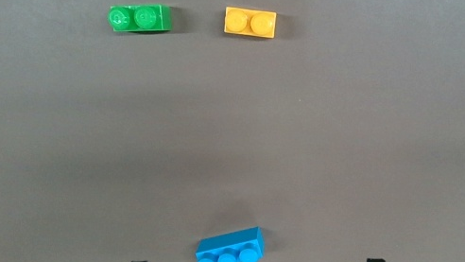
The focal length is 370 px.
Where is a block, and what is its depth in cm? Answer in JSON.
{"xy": [224, 251], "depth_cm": 54.0}
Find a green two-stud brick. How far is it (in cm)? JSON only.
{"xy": [135, 17], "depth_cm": 43.6}
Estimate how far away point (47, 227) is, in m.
0.564
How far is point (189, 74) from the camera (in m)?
0.505
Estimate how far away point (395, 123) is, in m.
0.524
